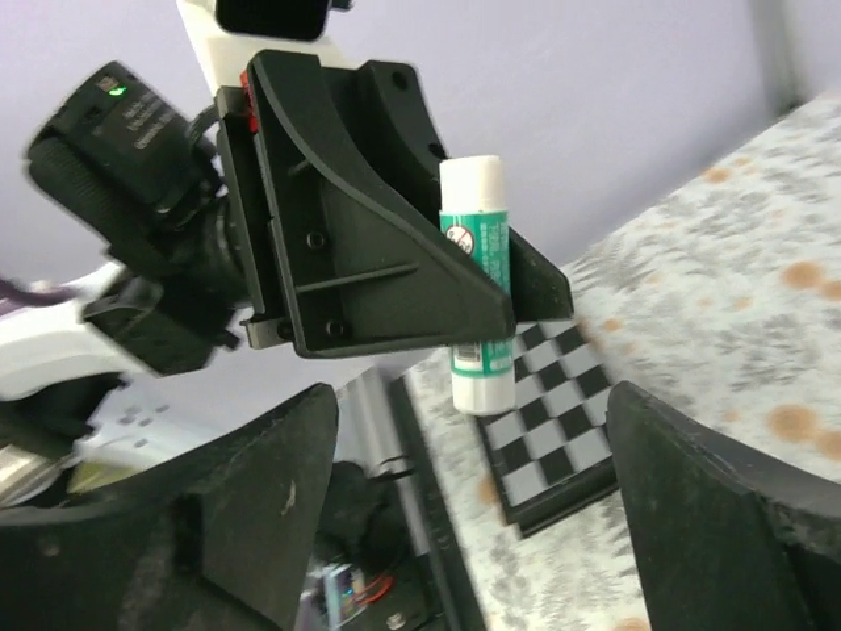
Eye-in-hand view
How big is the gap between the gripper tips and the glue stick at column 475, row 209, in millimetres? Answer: around 49mm
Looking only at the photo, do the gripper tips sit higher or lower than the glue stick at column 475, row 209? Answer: lower
